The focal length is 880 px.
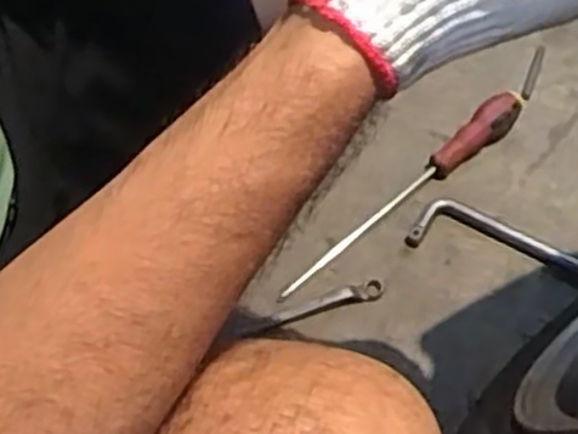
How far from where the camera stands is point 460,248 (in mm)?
834

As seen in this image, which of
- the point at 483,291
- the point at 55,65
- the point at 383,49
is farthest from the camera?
the point at 483,291

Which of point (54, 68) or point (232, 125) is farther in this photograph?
point (54, 68)

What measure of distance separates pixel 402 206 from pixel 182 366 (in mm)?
594

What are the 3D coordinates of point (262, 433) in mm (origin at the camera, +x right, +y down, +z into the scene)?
(-9, 71, 288)

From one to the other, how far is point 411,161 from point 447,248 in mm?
105

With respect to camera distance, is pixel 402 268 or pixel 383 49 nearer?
pixel 383 49

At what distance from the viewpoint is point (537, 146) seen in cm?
89.1

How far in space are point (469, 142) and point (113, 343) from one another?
0.652 metres

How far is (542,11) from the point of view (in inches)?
10.79

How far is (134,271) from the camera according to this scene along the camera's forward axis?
272mm

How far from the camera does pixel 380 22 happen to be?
0.870ft

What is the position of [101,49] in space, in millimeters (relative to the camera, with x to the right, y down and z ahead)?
(-113, -101, 523)

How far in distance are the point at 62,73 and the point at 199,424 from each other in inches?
11.86

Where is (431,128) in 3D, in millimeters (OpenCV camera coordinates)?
(147, -91, 906)

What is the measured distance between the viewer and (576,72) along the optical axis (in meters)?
0.943

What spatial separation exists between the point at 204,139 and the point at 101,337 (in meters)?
0.070

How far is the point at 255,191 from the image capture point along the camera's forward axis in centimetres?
27.1

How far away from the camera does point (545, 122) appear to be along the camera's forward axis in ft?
2.971

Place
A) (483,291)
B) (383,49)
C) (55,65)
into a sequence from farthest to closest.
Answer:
(483,291), (55,65), (383,49)

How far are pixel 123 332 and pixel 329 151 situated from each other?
85mm

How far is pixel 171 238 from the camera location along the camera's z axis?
0.272 m

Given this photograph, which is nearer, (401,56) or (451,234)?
(401,56)
